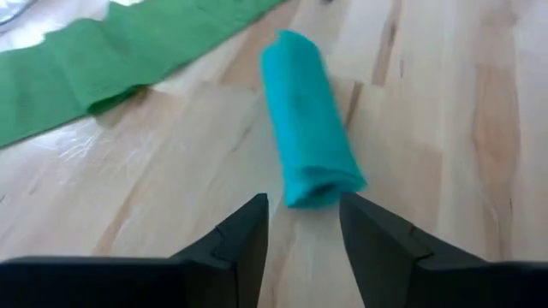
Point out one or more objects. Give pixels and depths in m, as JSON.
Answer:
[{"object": "roll", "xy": [312, 183], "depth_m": 0.137}]

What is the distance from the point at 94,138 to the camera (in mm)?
189

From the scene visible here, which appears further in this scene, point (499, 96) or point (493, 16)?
point (493, 16)

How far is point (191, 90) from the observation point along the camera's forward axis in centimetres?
20.7

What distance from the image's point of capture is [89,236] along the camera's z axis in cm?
15.7

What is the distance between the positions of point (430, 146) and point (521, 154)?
56 millimetres

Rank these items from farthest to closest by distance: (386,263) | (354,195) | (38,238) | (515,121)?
(515,121) > (38,238) > (354,195) > (386,263)

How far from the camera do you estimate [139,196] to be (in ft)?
0.55

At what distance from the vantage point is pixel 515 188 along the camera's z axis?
0.16 meters

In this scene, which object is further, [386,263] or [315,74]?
[315,74]

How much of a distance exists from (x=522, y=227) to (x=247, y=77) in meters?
0.20

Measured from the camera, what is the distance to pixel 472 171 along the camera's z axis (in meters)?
0.17

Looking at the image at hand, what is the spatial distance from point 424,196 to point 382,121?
5.6 centimetres

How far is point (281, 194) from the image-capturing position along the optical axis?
6.54 inches

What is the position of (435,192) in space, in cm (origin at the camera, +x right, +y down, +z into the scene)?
(9.5, 2.1, 16.4)

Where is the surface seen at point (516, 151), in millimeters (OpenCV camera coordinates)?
(154, -3, 175)

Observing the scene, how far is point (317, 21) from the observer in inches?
9.42

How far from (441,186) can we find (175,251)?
0.523ft
